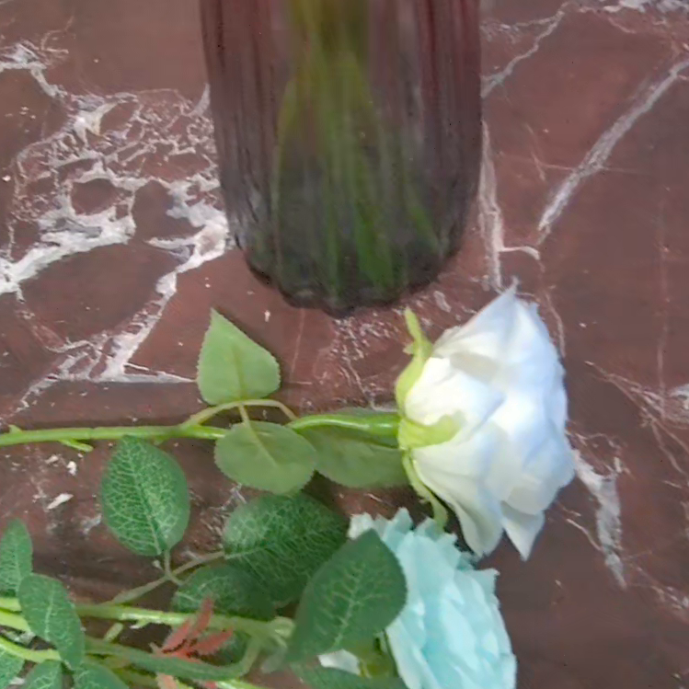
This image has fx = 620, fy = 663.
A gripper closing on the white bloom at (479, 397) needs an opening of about 0.050 m.
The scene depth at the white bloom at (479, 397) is 0.185 m.
